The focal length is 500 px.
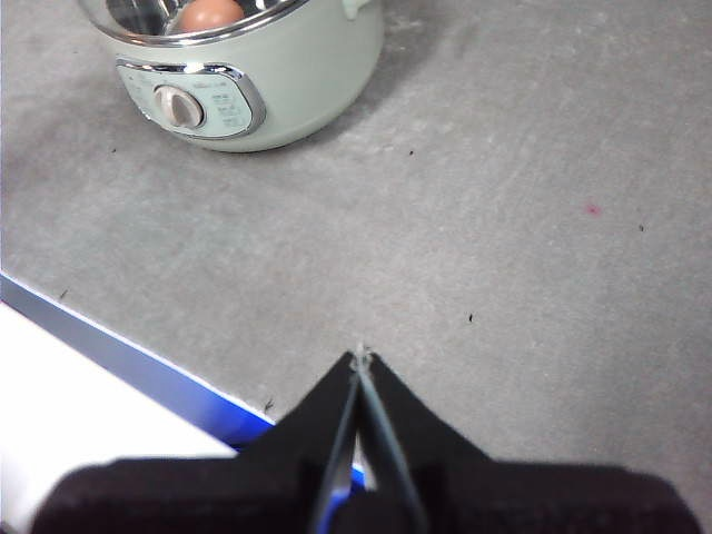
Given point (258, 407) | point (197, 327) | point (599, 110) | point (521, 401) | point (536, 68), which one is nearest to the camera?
point (521, 401)

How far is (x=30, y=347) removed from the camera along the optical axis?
0.411 meters

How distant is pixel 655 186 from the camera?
39.3cm

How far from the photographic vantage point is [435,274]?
1.279 ft

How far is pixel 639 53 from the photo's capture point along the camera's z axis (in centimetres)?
45.5

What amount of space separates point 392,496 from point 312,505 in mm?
19

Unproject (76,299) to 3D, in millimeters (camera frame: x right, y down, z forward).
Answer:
(-245, 29, 428)

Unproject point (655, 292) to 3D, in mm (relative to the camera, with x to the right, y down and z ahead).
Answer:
(206, 19, 356)

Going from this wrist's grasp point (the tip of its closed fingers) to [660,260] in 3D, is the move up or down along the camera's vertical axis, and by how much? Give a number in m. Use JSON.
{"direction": "up", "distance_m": 0.033}

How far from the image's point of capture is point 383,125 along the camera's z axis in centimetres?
46.5

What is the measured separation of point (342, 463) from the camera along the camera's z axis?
100mm

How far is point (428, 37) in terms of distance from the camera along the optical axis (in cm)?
50.7

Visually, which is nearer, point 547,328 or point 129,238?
point 547,328

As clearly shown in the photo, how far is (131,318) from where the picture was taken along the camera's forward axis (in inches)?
16.21

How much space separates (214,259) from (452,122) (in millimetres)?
243

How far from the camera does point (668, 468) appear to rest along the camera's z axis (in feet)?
1.008

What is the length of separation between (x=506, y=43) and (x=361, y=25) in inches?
6.34

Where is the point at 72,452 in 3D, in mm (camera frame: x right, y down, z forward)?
(-213, 136, 367)

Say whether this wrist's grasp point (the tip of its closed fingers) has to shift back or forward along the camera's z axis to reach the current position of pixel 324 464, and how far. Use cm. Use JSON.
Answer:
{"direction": "back", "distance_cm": 4.5}

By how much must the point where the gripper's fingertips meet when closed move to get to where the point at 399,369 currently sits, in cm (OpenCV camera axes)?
(2.4, 4.6, 23.7)

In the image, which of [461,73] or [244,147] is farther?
[461,73]

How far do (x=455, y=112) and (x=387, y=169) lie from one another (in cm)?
8.5

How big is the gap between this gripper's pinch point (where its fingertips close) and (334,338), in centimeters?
25.8

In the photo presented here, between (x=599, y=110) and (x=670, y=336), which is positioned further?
(x=599, y=110)

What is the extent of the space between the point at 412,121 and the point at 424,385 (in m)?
0.242

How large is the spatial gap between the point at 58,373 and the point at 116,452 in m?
0.087

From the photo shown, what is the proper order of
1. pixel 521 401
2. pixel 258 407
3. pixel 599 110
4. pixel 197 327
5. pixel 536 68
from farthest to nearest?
pixel 536 68 > pixel 599 110 > pixel 197 327 > pixel 258 407 > pixel 521 401
